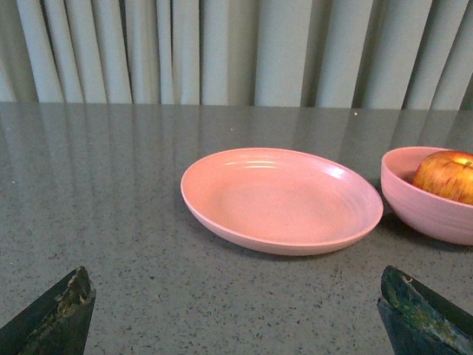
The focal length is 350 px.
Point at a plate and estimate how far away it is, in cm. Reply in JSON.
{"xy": [281, 198], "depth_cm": 37.0}
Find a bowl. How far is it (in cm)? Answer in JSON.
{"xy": [430, 213], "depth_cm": 28.0}
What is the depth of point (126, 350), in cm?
21.1
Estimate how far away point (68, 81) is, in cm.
68.6
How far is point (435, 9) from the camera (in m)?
0.61
